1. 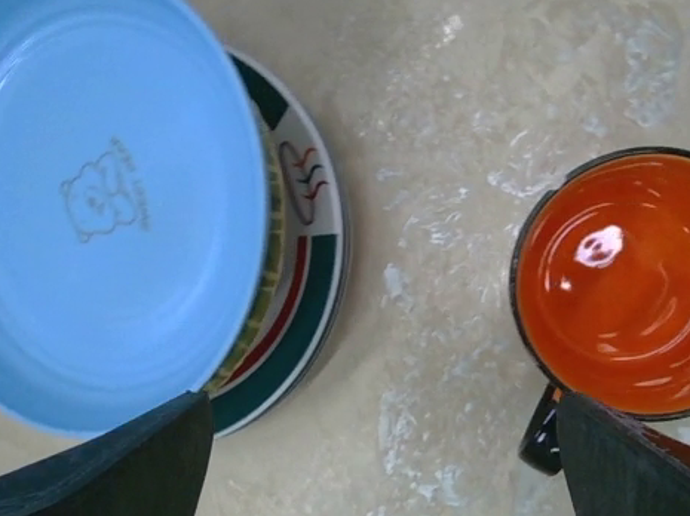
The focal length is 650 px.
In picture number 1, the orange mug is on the right.
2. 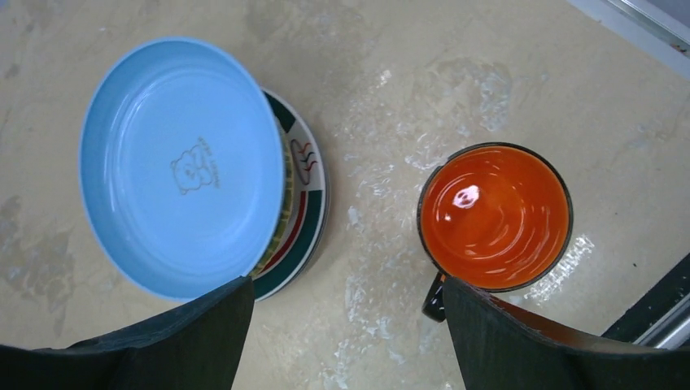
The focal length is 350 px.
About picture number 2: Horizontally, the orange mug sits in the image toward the right.
